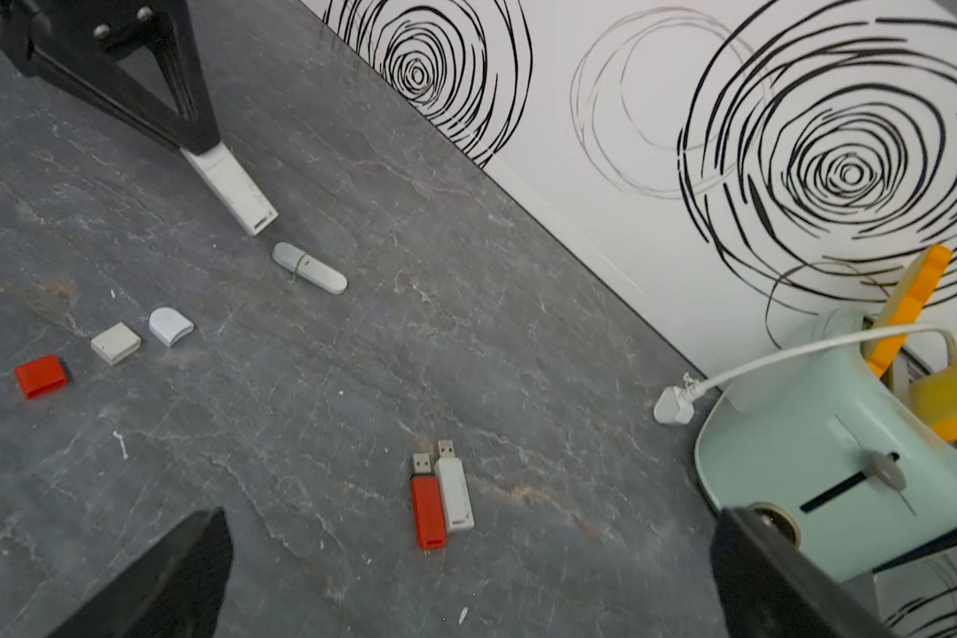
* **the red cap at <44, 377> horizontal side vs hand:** left
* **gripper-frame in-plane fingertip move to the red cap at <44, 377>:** left: 8.7 inches / down: 3.3 inches
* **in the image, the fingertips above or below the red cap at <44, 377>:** below
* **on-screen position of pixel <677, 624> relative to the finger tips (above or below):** below
